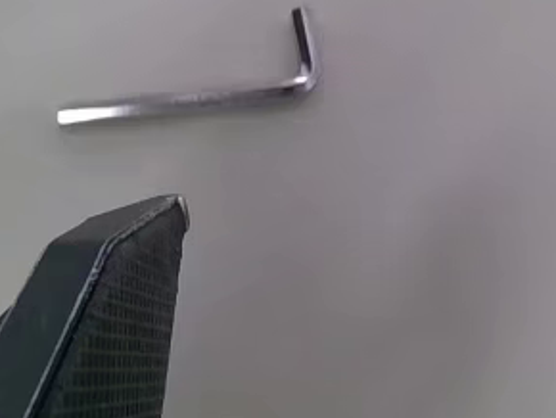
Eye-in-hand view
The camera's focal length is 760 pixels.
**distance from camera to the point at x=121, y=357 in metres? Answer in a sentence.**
It's about 0.077 meters away.

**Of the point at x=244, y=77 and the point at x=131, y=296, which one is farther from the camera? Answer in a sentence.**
The more distant is the point at x=244, y=77.

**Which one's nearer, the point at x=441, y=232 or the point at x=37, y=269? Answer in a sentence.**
That would be the point at x=37, y=269.

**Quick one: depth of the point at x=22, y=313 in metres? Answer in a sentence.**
I'd estimate 0.069 meters.

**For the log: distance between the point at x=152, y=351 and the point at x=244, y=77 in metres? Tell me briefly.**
roughly 0.100 meters

